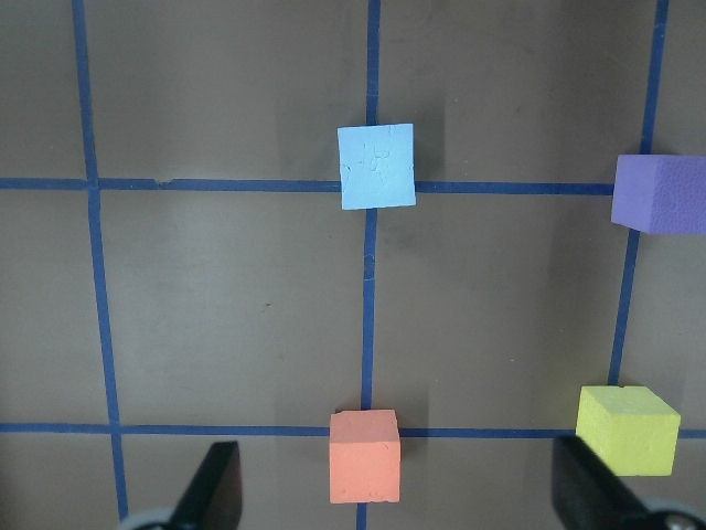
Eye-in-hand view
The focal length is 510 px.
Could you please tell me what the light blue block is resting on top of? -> It is resting on a crossing of two blue lines on the grey surface.
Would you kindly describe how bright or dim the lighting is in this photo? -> The lighting is fairly dim and soft, with only faint shadows around the blocks.
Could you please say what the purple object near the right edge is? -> A purple cube-shaped block
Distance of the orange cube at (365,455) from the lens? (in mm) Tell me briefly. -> Somewhere near 438 mm.
